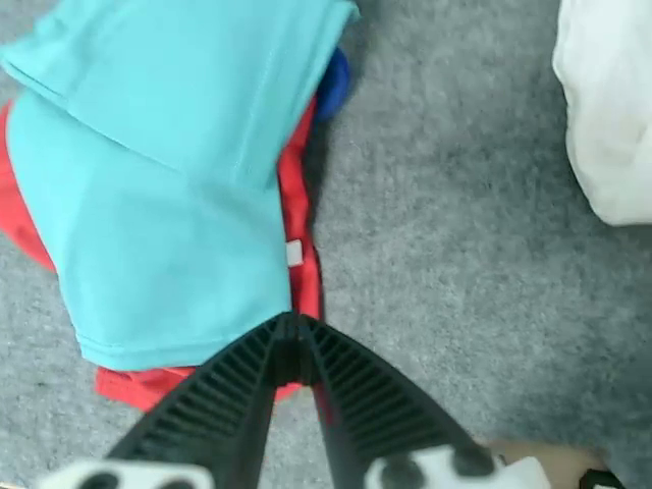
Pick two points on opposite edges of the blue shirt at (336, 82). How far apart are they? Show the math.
Physical size ≈ 3.5 cm
Opposite edges: (319, 121), (347, 59)
Size in pixels = √((347 - 319)² + (121 - 59)²) = 68 px
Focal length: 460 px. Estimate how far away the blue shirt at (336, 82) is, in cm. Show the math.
Depth = focal length × physical size / size in pixels = 460 × 3.5 / 68 = 23.7 cm
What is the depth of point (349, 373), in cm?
10.3
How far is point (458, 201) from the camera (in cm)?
24.5
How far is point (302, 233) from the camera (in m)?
0.250
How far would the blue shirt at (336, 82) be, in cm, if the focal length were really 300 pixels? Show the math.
Depth = focal length × physical size / size in pixels = 300 × 3.5 / 68 = 15.4 cm
